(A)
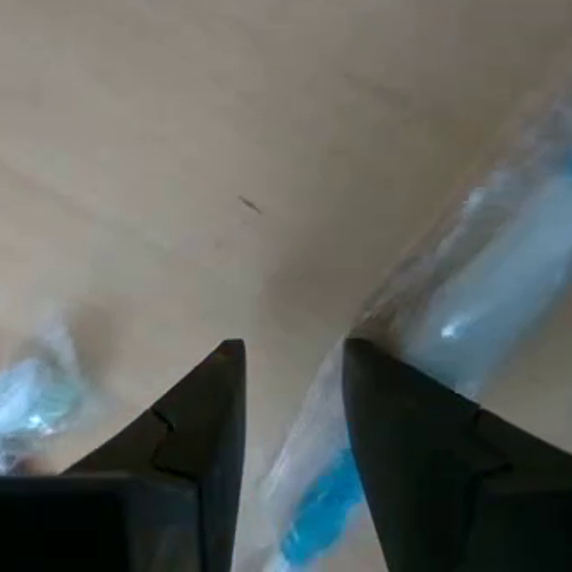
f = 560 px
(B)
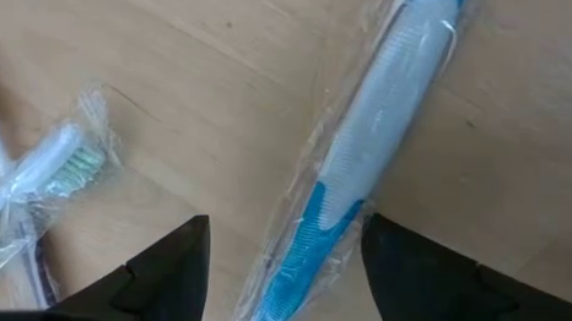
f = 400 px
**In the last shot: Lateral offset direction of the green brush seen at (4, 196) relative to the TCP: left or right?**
left

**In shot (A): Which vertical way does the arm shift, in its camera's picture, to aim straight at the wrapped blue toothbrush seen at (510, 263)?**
up

